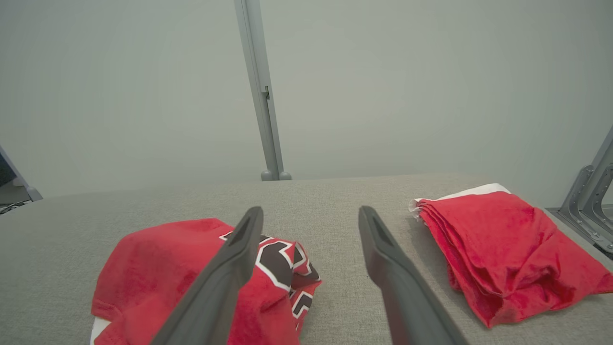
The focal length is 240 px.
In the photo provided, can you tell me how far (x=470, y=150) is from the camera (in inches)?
27.57

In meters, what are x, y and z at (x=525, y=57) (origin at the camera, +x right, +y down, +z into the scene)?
(0.548, -0.336, 0.561)

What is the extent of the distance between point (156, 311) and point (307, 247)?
164 mm

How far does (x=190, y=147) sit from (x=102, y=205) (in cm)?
37.6

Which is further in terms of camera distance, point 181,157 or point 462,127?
point 181,157

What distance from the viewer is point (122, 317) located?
0.613 ft

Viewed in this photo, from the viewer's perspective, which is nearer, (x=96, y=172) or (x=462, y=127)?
(x=462, y=127)

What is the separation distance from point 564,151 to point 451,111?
389 mm

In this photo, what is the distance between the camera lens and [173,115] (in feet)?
2.373

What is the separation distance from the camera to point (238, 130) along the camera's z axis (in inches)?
29.03

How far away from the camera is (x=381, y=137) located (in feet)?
2.299

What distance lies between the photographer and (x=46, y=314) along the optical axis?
237 millimetres

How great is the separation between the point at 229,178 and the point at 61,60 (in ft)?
1.930

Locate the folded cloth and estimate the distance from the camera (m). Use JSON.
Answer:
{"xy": [503, 244], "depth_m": 0.228}

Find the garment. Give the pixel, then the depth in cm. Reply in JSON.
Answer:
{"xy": [191, 259], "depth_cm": 16.9}

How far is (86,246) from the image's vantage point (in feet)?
1.080

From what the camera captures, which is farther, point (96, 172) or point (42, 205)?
point (96, 172)

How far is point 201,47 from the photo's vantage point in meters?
0.620

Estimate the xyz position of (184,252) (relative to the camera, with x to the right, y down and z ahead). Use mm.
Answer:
(-92, 46, 177)
